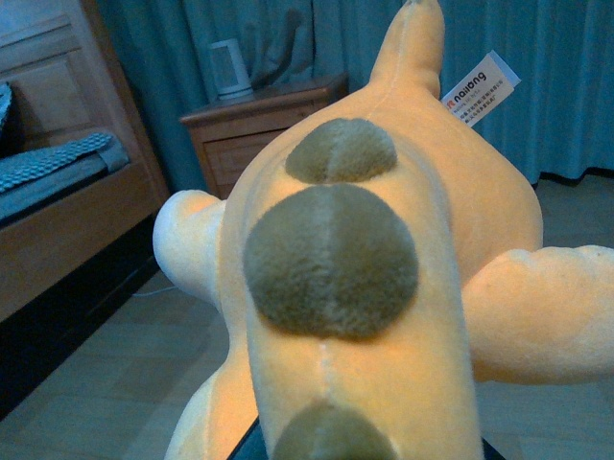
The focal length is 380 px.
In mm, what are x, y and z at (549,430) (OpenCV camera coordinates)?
(394, 320, 615)

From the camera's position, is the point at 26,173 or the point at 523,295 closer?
the point at 523,295

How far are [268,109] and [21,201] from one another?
64.2cm

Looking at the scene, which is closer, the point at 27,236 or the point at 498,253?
the point at 498,253

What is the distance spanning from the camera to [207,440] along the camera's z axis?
0.10 meters

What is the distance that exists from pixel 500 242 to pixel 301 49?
1.22 m

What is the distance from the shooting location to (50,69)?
109.0 centimetres

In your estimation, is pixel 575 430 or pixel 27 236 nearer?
pixel 575 430

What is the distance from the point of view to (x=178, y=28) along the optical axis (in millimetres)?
1219

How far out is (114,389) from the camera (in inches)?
36.55

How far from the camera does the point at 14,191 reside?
0.86 metres

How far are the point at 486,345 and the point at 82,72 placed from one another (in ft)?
4.19

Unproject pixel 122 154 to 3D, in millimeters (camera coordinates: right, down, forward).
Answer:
(-553, -239, 1135)

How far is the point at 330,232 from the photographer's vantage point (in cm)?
5.3

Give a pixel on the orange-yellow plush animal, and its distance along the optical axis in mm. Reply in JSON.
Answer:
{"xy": [384, 288], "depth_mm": 55}

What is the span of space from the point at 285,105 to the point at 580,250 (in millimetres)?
998

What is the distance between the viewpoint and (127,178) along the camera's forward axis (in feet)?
3.72

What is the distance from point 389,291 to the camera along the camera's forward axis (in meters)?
0.06
